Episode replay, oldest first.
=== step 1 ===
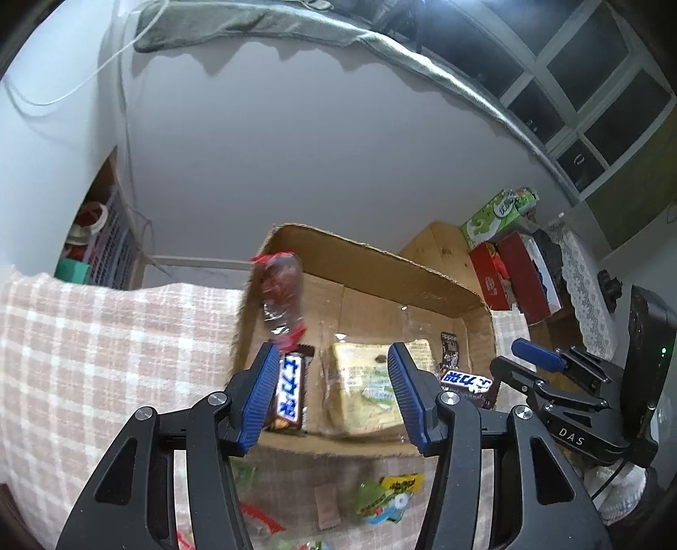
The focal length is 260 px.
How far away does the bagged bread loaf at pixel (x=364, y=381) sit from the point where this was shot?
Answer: 20.4 centimetres
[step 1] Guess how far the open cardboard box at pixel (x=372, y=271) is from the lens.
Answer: 25.7 centimetres
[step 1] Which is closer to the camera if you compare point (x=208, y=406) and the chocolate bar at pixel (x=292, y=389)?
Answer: Point (x=208, y=406)
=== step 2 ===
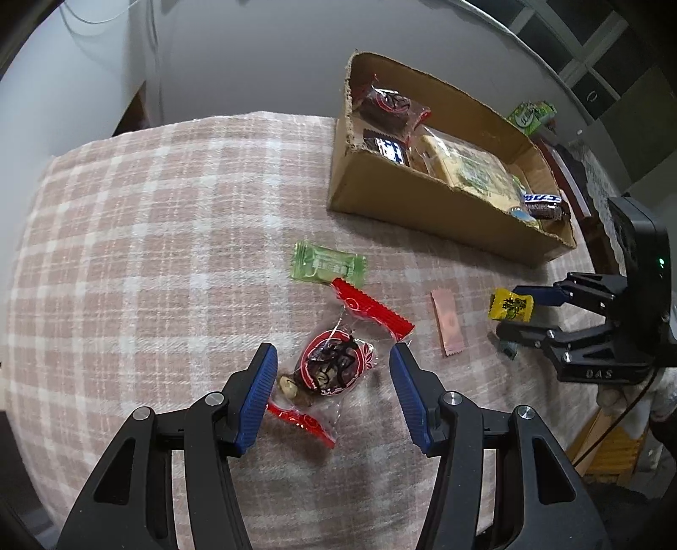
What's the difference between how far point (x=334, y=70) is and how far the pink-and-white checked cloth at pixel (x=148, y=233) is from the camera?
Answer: 34.2 centimetres
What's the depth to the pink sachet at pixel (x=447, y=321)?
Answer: 17.6 centimetres
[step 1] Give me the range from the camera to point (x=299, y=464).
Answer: 18.6 centimetres
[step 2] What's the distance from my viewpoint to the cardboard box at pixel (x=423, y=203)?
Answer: 15.8 centimetres
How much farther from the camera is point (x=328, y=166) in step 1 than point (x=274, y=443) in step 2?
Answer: 47.1 centimetres
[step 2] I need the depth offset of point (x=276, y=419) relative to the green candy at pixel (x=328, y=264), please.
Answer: -3.7 centimetres
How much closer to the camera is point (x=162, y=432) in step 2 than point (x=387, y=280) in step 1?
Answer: 20.9 centimetres
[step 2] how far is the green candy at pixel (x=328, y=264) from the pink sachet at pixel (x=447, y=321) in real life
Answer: 9.6 centimetres
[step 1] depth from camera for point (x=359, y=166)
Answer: 60.3 centimetres
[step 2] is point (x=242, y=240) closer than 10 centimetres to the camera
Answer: No
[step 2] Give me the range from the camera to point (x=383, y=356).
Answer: 16.0 centimetres
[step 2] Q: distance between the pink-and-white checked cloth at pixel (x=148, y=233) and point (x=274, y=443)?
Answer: 15.5 centimetres
